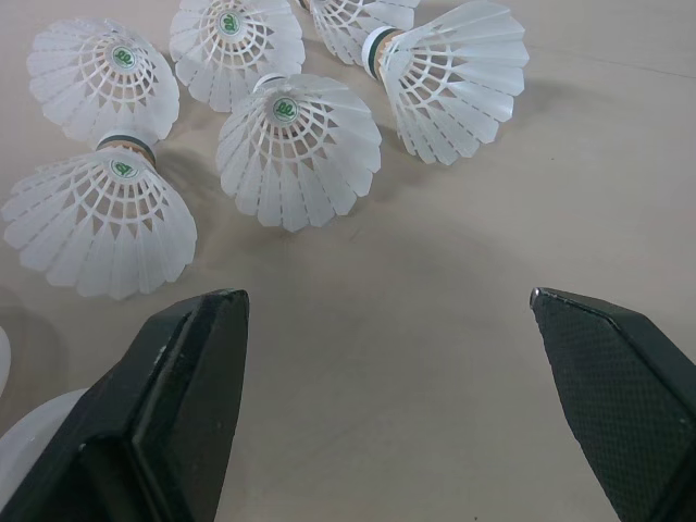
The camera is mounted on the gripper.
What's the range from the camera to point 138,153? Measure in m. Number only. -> 0.182
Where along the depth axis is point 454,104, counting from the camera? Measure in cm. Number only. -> 18.0
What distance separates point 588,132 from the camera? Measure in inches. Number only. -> 6.6
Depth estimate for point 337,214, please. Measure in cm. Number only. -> 16.4
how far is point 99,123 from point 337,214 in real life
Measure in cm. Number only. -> 13.1
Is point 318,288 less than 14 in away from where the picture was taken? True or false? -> true
